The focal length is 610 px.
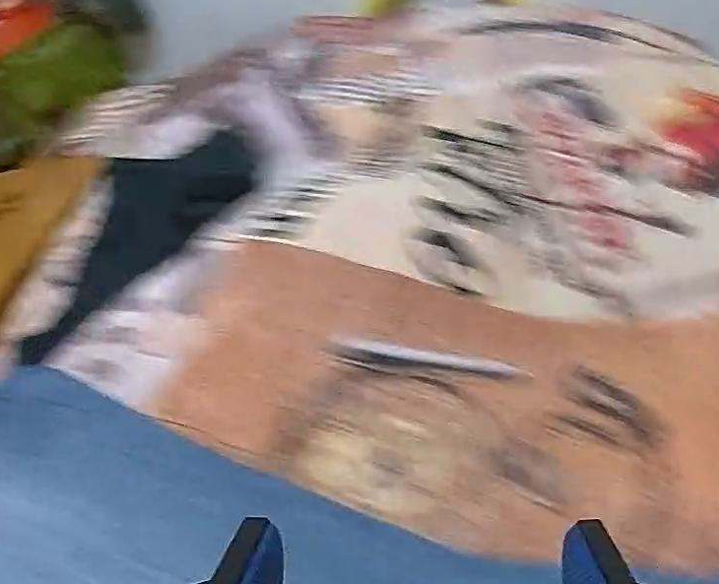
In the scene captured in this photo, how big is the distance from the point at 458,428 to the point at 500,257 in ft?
0.482

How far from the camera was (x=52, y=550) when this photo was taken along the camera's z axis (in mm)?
267

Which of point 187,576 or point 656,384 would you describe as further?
point 656,384

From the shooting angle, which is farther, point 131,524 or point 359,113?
point 359,113

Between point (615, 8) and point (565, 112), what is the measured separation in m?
0.990

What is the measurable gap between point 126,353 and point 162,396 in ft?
0.168

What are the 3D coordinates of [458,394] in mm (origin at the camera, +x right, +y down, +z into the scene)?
(62, 64, 374)

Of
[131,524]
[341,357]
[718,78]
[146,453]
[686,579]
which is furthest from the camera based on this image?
[718,78]

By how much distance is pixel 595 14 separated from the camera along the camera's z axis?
70.0 cm

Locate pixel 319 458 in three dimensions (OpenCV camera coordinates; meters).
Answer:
(-0.024, 0.095, 0.343)

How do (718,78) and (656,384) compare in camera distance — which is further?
(718,78)

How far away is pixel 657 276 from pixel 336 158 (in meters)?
0.393

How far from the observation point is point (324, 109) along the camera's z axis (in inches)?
28.08

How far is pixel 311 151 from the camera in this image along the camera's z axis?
0.702 meters

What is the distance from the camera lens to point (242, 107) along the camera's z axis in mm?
762

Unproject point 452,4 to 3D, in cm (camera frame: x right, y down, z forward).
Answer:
(21.6, -73.6, 141.1)

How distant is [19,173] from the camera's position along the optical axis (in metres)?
0.956

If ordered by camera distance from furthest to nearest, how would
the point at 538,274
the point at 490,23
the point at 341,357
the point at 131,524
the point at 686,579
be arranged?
1. the point at 490,23
2. the point at 538,274
3. the point at 341,357
4. the point at 131,524
5. the point at 686,579

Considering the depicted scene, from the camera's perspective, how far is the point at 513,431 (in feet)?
1.144

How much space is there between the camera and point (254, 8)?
1560 millimetres

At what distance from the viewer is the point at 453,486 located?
1.071 feet

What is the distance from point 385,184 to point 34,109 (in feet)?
4.490

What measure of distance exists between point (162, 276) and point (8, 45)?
1359mm
